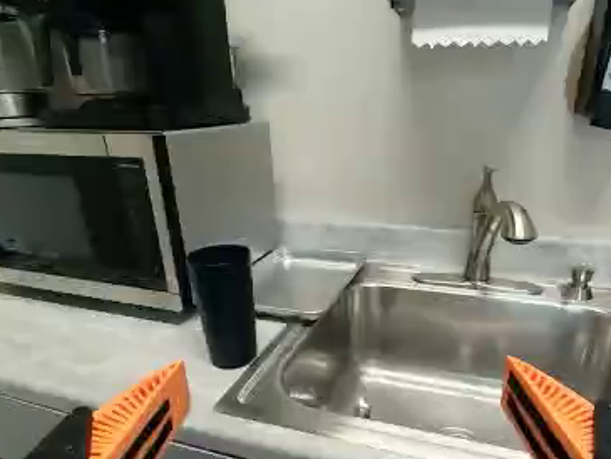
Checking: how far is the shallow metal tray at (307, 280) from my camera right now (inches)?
I'd say 34.7 inches.
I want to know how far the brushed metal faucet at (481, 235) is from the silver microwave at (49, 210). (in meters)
Looks like 0.782 meters.
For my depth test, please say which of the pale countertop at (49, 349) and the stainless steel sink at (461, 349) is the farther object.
The stainless steel sink is more distant.
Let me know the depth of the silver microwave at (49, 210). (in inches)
Estimated at 29.0 inches.
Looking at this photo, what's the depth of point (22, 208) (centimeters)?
Around 76.2 centimeters.
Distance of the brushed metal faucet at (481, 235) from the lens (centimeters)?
I'd say 75.3 centimeters.
